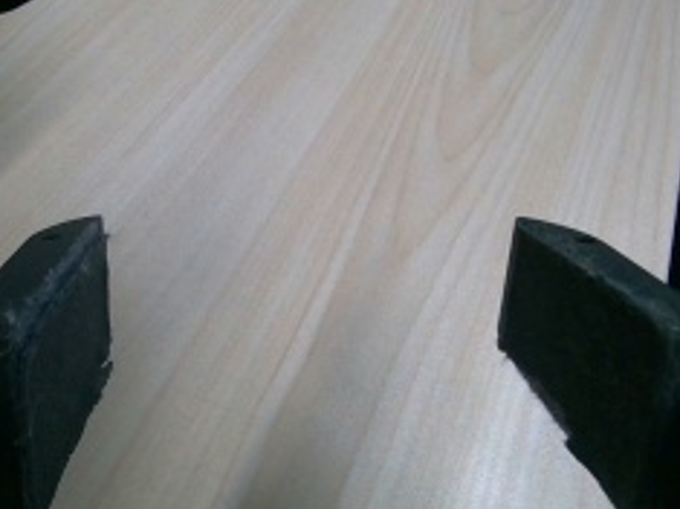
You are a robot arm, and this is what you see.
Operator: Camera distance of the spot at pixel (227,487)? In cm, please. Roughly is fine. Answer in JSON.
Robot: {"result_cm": 14}
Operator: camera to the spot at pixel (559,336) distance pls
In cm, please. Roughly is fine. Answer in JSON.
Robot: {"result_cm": 9}
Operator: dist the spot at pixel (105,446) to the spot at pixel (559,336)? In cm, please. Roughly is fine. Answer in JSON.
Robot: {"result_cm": 10}
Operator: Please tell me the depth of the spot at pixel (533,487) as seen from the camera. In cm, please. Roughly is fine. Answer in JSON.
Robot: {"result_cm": 15}
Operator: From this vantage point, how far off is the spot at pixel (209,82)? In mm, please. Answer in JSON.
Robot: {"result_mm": 196}
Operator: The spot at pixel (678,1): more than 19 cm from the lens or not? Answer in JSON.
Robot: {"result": true}
